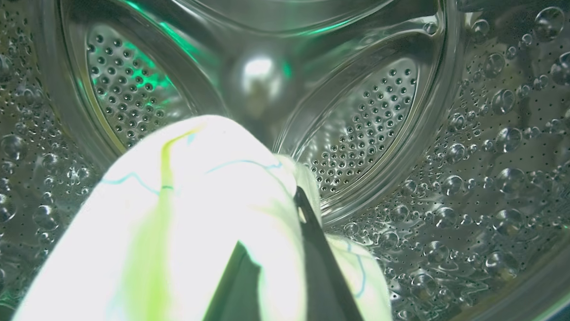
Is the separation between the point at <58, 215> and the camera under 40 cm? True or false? True.
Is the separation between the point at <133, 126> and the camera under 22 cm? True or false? False.
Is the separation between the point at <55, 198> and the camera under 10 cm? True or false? False.
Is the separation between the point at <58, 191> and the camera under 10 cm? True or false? False.
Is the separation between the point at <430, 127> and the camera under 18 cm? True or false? False.
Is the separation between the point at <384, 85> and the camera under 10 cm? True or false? False.
